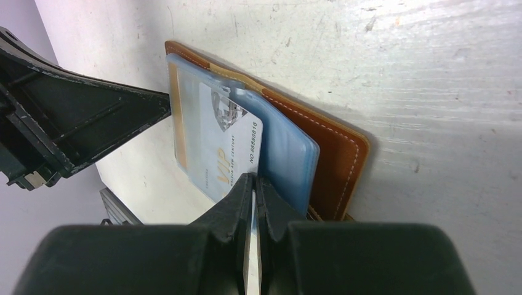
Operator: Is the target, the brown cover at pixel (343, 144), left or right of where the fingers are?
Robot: right
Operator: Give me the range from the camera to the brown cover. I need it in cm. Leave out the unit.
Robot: 11
